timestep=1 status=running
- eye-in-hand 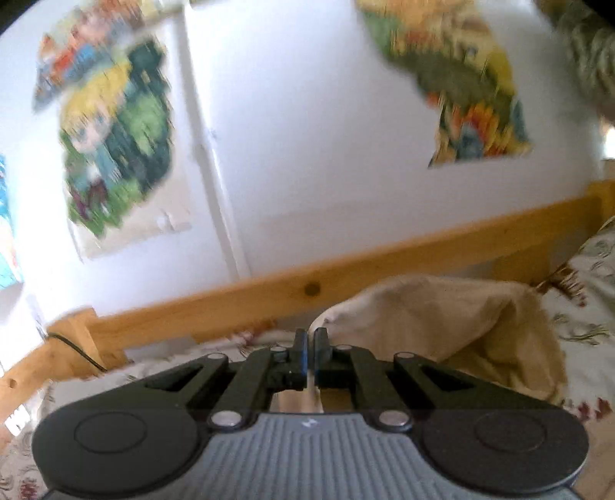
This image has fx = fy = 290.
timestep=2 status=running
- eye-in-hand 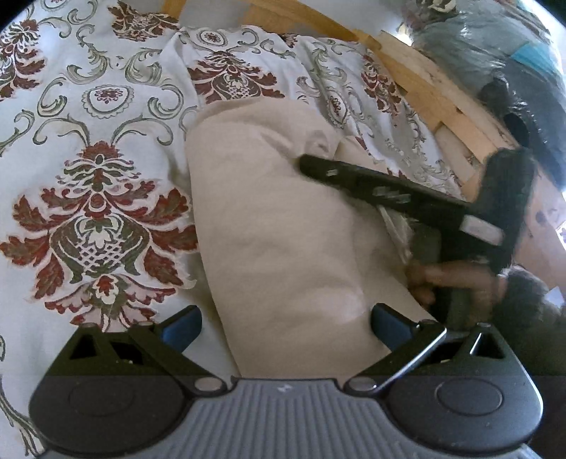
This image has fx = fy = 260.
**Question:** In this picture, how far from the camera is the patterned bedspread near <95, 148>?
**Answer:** It's roughly 19.5 centimeters from the lens.

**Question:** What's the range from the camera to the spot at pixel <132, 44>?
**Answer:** Estimated at 28.1 centimeters.

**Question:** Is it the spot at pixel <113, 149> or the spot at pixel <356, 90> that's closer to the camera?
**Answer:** Looks like the spot at pixel <113, 149>.

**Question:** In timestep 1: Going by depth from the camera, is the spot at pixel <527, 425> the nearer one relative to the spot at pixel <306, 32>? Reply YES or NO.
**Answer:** YES

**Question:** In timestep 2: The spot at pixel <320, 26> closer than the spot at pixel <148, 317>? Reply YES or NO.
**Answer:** NO

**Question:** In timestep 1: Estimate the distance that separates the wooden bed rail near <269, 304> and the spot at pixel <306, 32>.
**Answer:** ~41.0 centimeters

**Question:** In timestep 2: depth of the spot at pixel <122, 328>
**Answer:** 13.1 centimeters from the camera.

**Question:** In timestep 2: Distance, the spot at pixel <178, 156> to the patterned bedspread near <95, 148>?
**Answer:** It comes to 8.9 centimeters.

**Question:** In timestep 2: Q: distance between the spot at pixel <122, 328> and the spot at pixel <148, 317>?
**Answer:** Looks like 1.8 centimeters.

